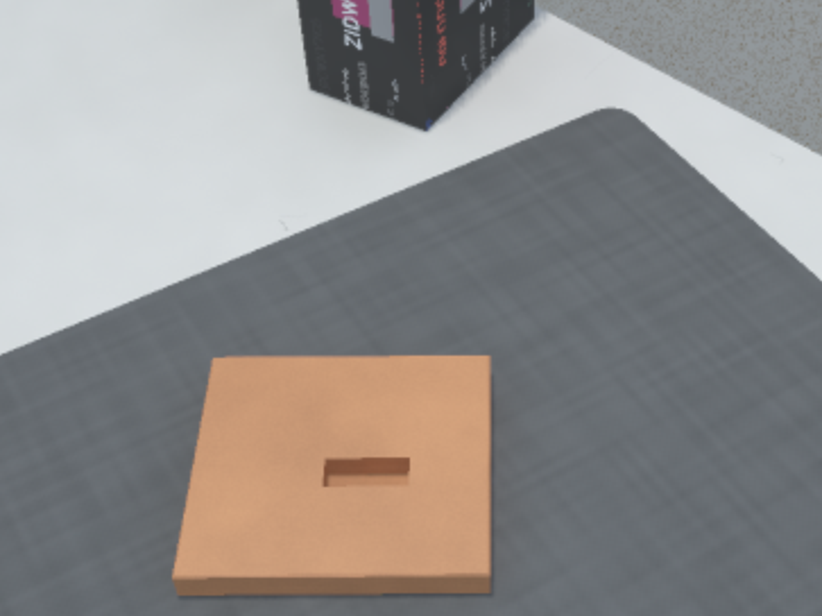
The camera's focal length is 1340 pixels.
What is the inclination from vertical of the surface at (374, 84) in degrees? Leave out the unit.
0
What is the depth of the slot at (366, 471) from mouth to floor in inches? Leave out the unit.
0.3
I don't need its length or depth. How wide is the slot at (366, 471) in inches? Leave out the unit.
0.4
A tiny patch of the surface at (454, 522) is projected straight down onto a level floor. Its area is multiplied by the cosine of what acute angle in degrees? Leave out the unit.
0
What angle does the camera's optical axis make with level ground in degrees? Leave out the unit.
46
